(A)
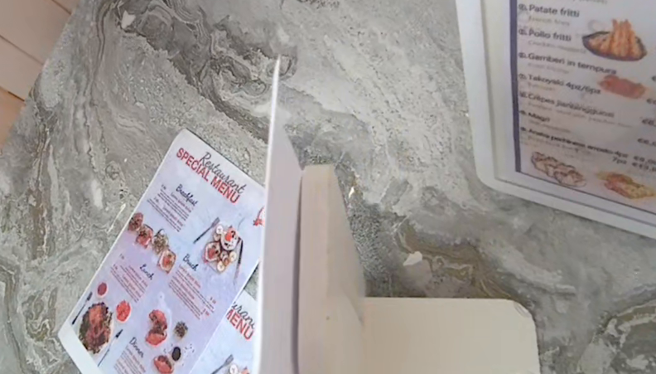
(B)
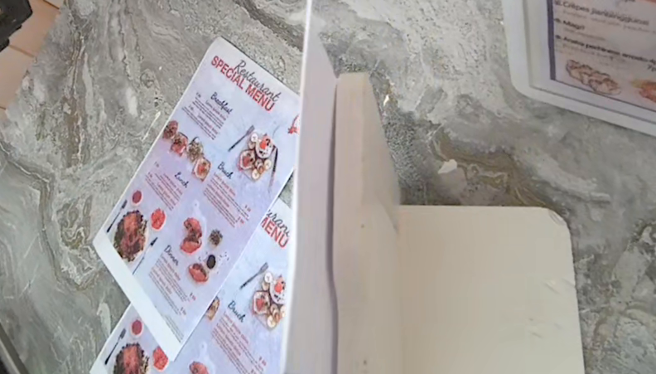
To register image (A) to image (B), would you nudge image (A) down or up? Up.
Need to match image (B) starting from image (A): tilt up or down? Down.
